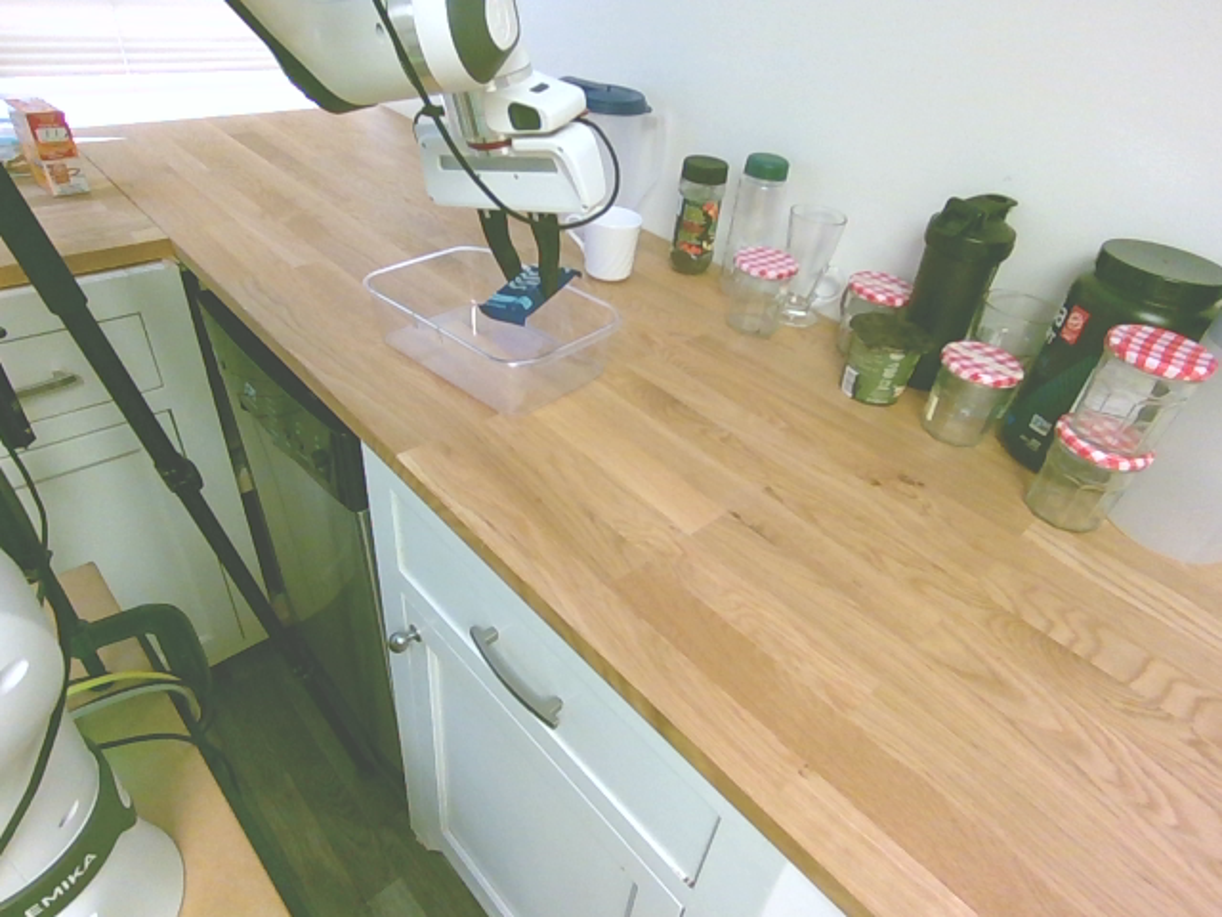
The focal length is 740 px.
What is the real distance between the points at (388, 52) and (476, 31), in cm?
6.8
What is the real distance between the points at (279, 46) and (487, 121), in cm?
17.6
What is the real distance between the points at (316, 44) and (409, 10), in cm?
7.8
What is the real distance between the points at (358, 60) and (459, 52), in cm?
7.9
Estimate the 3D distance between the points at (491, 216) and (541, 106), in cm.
14.9
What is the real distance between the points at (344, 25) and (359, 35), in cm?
1.3
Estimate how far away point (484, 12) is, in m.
0.54
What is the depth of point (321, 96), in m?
0.58
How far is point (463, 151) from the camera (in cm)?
72.3
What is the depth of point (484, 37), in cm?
54.8
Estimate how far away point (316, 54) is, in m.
0.55
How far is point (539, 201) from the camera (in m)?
0.71
